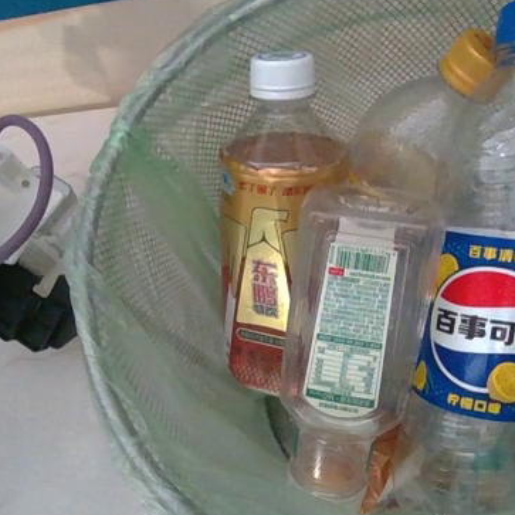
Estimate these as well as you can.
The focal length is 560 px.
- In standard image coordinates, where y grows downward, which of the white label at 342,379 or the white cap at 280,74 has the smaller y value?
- the white cap
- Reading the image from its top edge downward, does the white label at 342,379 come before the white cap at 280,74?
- no
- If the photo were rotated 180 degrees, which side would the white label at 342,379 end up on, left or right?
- left
